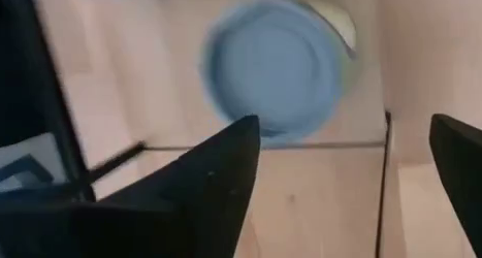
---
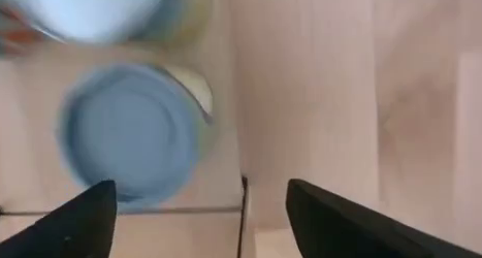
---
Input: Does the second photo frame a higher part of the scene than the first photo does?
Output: Yes.
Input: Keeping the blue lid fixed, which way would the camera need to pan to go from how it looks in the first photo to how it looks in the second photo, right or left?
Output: Right.
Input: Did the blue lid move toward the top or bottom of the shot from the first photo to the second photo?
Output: Bottom.
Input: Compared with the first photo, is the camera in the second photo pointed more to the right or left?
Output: Right.
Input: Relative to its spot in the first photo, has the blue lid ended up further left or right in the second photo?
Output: Left.
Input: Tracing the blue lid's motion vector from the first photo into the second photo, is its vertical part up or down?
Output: Down.
